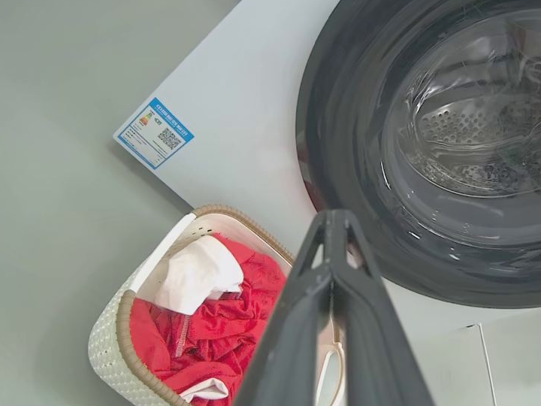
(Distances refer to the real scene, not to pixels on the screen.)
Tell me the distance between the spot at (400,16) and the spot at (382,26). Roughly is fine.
2 centimetres
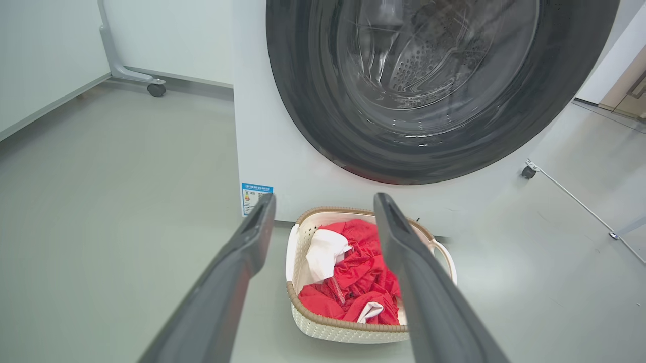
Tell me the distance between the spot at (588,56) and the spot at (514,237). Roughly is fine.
65 centimetres
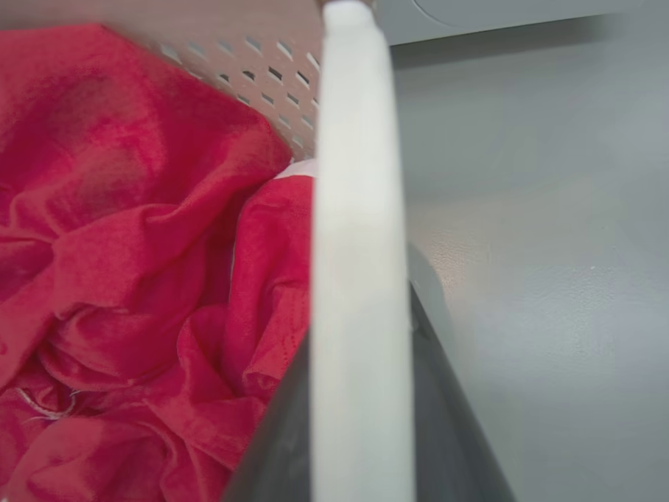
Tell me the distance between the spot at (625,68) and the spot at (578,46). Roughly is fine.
3 centimetres
